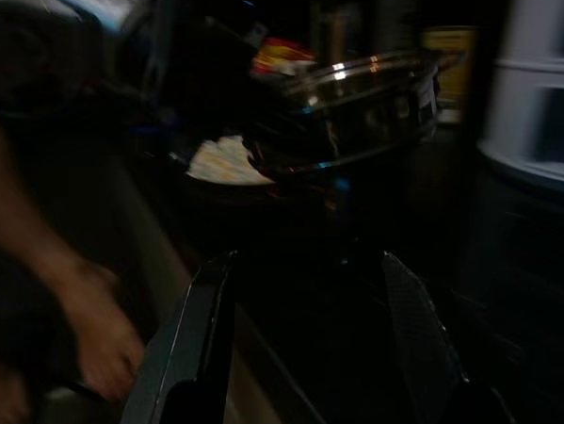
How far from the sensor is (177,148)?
0.261 metres

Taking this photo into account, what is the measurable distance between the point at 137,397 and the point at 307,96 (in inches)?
10.59

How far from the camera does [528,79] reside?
1.194 ft

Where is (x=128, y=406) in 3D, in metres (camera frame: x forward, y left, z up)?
(0.063, 0.025, -0.032)

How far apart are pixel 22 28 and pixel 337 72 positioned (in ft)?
0.707

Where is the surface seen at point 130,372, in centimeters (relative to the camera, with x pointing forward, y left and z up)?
(46.1, 18.3, -19.4)

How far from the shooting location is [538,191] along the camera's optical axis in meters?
0.363

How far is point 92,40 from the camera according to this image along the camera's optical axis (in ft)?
0.746

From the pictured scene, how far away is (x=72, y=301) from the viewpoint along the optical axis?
48.7 cm

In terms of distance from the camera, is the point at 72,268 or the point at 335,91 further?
the point at 72,268

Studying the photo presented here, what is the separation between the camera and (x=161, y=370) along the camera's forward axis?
0.220ft

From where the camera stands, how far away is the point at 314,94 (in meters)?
0.301

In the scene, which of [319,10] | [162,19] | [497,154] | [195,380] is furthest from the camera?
[319,10]

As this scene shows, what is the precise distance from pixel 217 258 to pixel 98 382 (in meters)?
0.456

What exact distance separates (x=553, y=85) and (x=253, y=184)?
28.8 cm

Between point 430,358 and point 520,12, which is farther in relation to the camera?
point 520,12

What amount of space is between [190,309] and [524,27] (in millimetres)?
427

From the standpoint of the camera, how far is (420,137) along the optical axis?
274mm

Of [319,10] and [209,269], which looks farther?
[319,10]

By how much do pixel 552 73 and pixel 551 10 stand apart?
0.171ft

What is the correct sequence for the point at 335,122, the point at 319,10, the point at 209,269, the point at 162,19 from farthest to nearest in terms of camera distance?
the point at 319,10 > the point at 335,122 > the point at 162,19 > the point at 209,269

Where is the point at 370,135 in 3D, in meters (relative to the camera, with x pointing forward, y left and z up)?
(0.256, -0.059, 0.052)

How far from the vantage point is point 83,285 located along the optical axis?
0.497 m
